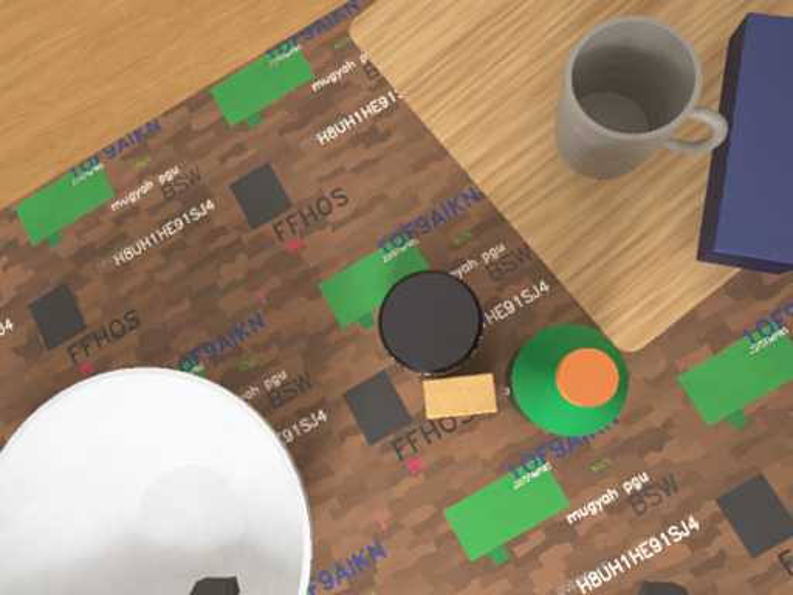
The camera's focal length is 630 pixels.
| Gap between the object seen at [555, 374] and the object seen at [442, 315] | 3 cm |
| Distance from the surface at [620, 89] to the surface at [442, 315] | 25 cm |
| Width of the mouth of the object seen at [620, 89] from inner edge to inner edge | 8 cm |
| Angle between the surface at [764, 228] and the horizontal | 0 deg |
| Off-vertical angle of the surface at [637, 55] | 2 deg |
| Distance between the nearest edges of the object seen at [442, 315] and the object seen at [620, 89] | 13 cm |
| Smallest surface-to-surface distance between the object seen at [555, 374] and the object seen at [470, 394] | 1 cm |
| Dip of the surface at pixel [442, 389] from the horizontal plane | 0 deg |
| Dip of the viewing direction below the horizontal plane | 79 deg |
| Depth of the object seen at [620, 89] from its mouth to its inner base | 10 cm |
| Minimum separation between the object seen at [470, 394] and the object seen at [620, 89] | 18 cm |
